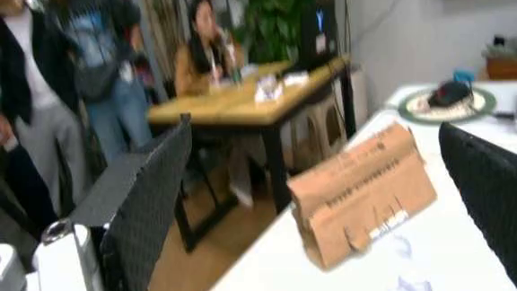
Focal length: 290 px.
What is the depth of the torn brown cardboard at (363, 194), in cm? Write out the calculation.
Physical span ≈ 21.2 cm
Opposite edges: (299, 229), (423, 163)
Span in pixels = √((423 − 299)² + (229 − 163)²) = 140 px
Depth = focal length × physical span ÷ span in pixels = 290 × 21.2 ÷ 140 = 43.9 cm
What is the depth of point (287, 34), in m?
2.478
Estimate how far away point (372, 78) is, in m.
2.764
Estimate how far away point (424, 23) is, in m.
2.365
